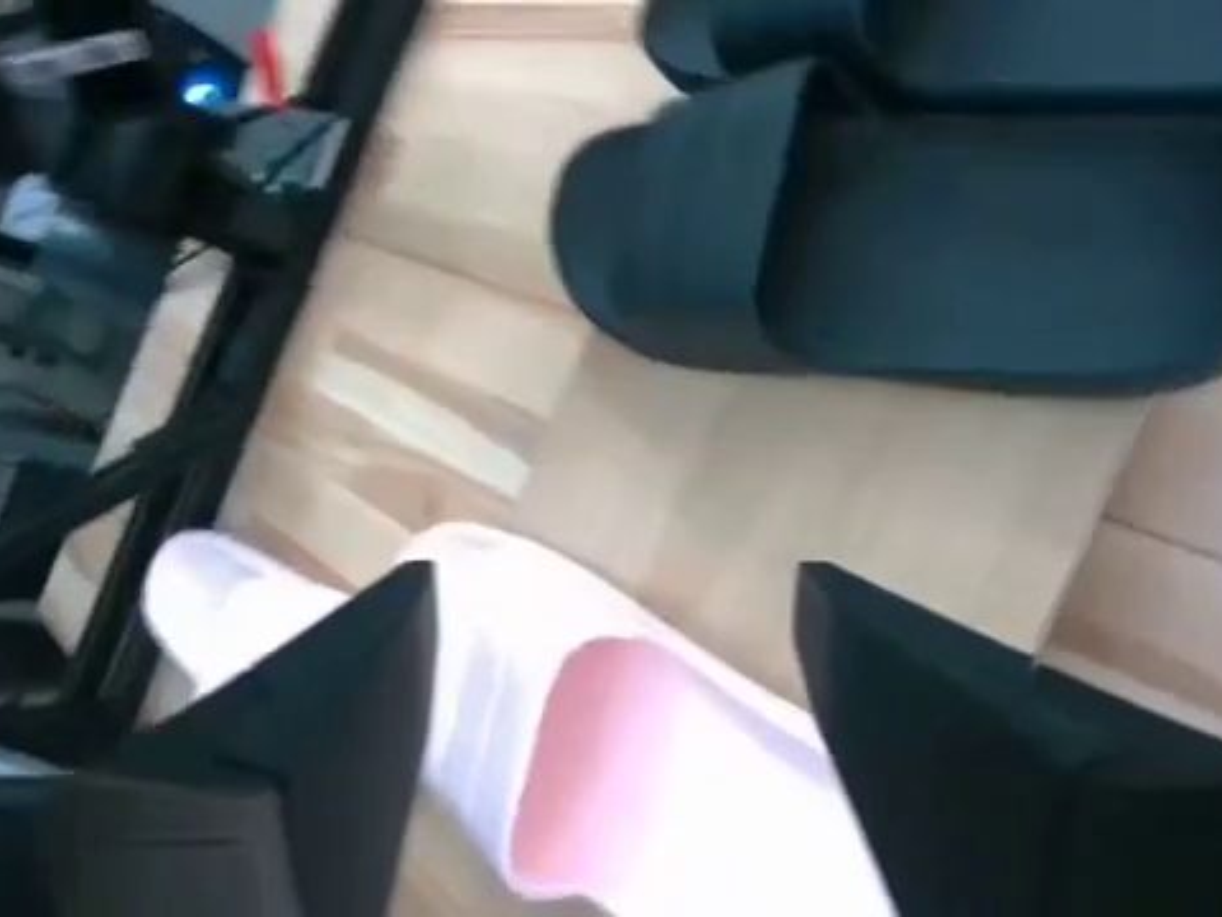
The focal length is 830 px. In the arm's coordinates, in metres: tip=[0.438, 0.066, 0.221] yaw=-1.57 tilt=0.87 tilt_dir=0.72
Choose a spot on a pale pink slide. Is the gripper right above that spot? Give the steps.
Pale pink slide: pixel (632, 778)
Spot straight below the gripper: (997, 636)
Offset right in the picture ≈ -0.121 m
Offset up in the picture ≈ -0.051 m
Picture right, in the arm's axes = (cos(yaw), sin(yaw)) = (cos(-1.57), sin(-1.57)) = (0.001, -1.000)
Picture up, in the arm's axes = (-sin(yaw), cos(yaw)) = (1.000, 0.001)
Move = offset right × picture right + offset up × picture up = -0.121 × (0.001, -1.000) + (-0.051) × (1.000, 0.001) = (-0.051, 0.121) m
New position = tip + move = (0.438, 0.066) + (-0.051, 0.121) = (0.387, 0.187) m
Length of the move = √((-0.051)² + 0.121²) = 0.131 m
Lined up (within 0.02 m)? 0.131 ≥ 0.02, so no
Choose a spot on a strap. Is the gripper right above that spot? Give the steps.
Strap: pixel (719, 141)
Spot straight below the gripper: (997, 636)
Offset right in the picture ≈ -0.043 m
Offset up in the picture ≈ 0.152 m
Picture right, in the arm's axes = (cos(yaw), sin(yaw)) = (cos(-1.57), sin(-1.57)) = (0.001, -1.000)
Picture up, in the arm's axes = (-sin(yaw), cos(yaw)) = (1.000, 0.001)
Move = offset right × picture right + offset up × picture up = -0.043 × (0.001, -1.000) + 0.152 × (1.000, 0.001) = (0.152, 0.043) m
New position = tip + move = (0.438, 0.066) + (0.152, 0.043) = (0.590, 0.109) m
Length of the move = √(0.152² + 0.043²) = 0.158 m
Lined up (within 0.02 m)? 0.158 ≥ 0.02, so no
